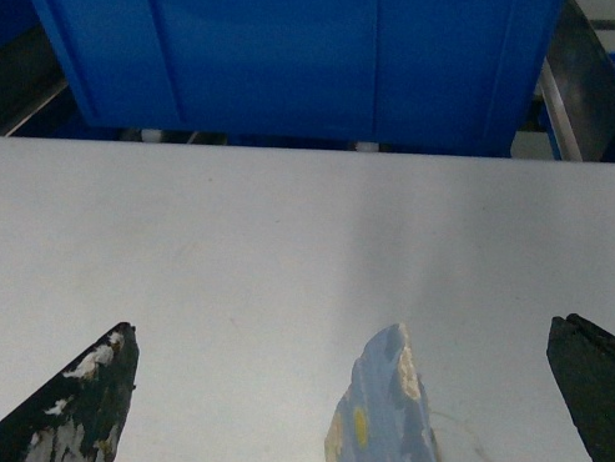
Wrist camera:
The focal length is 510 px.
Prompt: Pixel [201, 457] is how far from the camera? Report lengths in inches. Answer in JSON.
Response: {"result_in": 10.5}

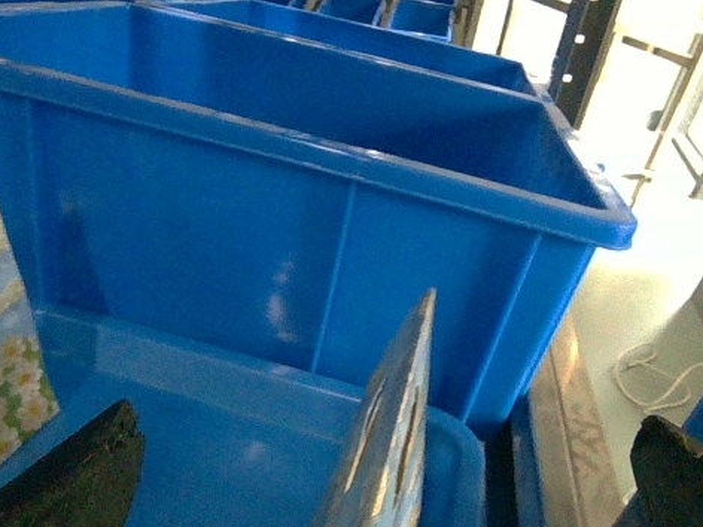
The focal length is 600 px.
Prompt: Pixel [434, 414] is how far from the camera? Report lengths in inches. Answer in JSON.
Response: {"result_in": 14.0}

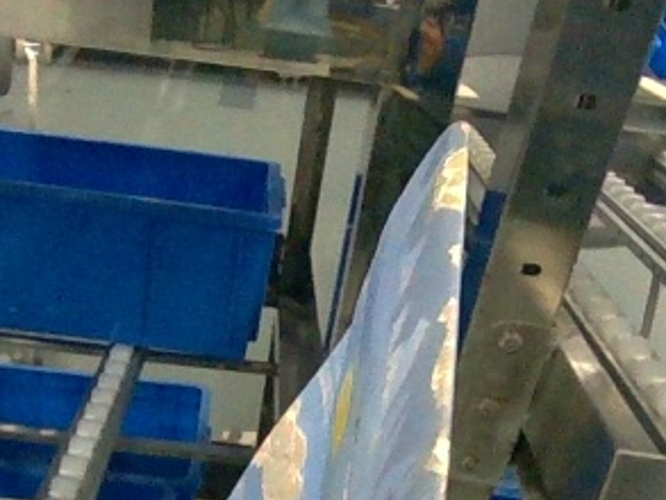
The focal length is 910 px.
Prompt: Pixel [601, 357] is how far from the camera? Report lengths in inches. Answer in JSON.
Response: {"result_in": 25.7}

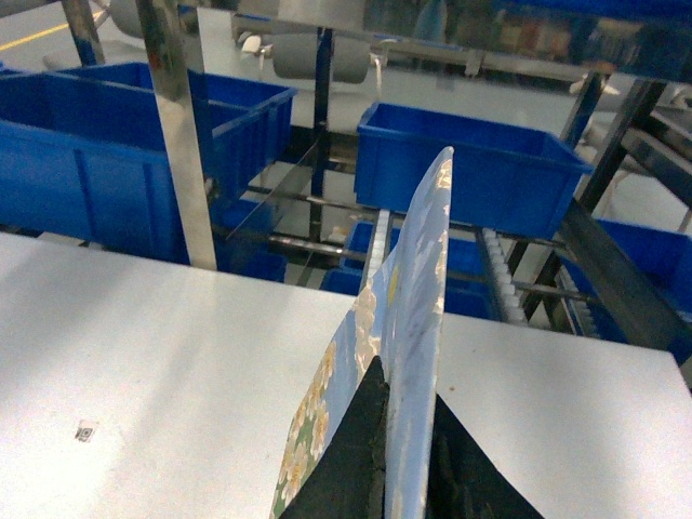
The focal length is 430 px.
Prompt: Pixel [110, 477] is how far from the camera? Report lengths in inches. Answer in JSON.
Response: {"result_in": 14.7}

